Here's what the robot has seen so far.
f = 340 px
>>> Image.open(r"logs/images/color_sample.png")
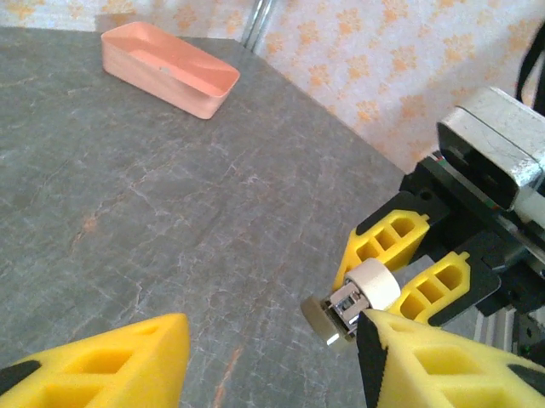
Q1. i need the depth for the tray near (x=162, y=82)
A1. 458 mm

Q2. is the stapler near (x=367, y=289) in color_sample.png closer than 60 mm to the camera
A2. no

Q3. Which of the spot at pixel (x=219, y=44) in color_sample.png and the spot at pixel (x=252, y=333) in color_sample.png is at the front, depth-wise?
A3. the spot at pixel (x=252, y=333) in color_sample.png

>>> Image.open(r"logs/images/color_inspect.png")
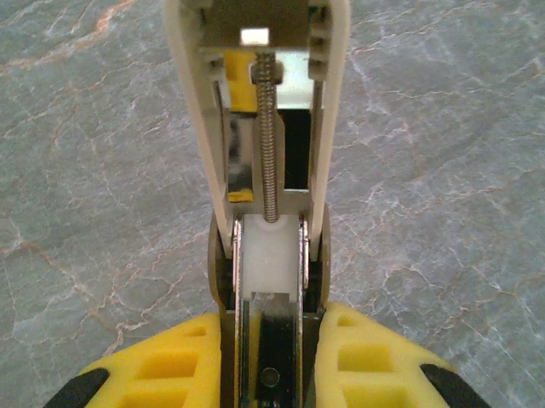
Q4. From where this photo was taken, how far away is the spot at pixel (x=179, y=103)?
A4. 194 mm

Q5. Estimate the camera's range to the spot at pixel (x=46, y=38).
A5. 197 mm

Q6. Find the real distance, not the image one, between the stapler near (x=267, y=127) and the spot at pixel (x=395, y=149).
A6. 160 mm

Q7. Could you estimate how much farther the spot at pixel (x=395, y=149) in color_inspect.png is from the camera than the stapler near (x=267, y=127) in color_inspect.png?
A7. 138 mm

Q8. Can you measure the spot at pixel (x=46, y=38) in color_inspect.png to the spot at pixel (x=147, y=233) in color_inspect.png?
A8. 136 mm

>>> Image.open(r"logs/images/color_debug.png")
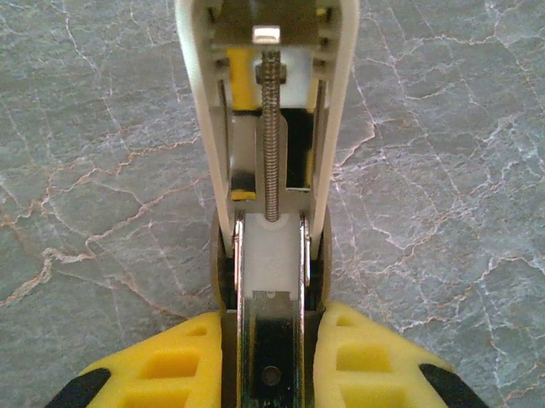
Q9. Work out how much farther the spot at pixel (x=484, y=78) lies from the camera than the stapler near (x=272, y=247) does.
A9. 39 mm

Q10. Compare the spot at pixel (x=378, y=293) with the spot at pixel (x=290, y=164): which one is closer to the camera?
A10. the spot at pixel (x=290, y=164)

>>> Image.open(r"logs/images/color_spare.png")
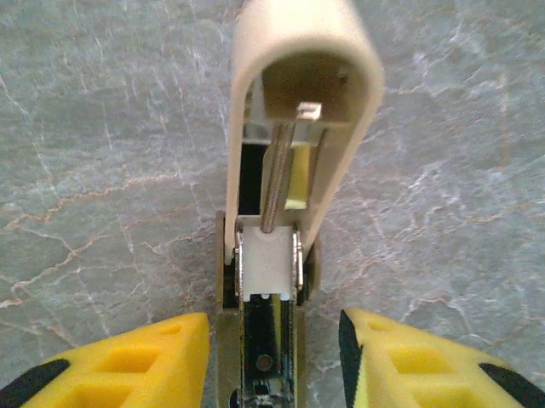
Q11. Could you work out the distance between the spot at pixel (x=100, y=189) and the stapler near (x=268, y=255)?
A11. 58 mm

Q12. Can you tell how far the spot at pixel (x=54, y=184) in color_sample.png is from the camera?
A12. 306 mm

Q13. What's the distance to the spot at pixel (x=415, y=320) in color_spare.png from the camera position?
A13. 114 mm

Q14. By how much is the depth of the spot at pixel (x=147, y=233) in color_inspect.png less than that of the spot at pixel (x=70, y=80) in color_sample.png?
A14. 252 mm

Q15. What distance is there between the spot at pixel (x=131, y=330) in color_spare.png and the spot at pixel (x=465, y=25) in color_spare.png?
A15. 163 mm

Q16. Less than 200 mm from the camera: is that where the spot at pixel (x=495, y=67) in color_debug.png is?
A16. yes

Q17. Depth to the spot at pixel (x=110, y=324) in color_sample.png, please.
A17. 243 mm

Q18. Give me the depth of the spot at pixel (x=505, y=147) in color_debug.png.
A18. 113 mm

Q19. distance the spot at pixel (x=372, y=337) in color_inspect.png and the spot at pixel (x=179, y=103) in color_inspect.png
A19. 167 mm

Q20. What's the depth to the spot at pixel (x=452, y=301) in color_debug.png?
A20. 106 mm

